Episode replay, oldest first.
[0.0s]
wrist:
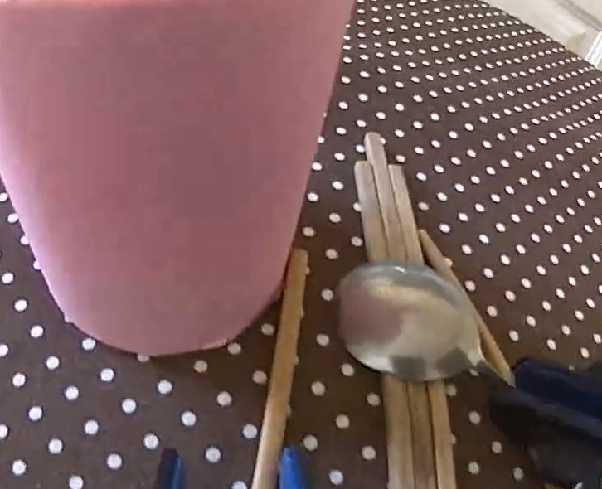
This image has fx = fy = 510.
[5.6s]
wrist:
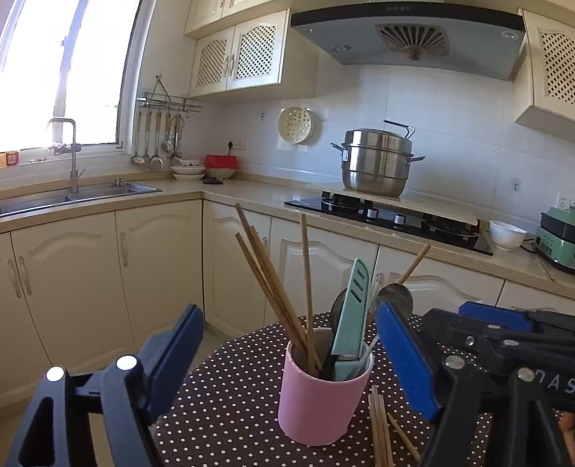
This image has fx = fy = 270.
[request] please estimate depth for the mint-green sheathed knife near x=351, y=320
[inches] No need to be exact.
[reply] 10 inches.
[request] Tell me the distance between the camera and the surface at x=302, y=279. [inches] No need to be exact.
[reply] 38 inches.
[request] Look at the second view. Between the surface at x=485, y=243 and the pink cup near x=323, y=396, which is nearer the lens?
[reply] The pink cup near x=323, y=396.
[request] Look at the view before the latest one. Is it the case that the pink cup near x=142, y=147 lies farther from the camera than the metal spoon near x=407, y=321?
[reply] Nope.
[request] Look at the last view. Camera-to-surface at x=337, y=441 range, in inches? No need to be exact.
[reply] 9 inches.
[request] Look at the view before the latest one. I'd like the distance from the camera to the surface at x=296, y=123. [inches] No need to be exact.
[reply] 4 inches.
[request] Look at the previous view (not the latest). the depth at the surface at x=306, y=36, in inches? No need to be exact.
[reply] 3 inches.
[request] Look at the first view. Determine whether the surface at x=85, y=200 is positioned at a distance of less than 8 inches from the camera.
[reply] Yep.
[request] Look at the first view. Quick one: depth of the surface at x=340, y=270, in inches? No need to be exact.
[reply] 7 inches.
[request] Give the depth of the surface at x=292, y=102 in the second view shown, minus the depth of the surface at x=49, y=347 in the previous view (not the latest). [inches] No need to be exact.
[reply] 54 inches.
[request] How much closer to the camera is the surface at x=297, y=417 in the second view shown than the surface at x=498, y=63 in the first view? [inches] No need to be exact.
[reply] 3 inches.
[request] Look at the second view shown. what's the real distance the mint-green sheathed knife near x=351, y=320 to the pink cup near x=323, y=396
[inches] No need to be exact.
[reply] 3 inches.
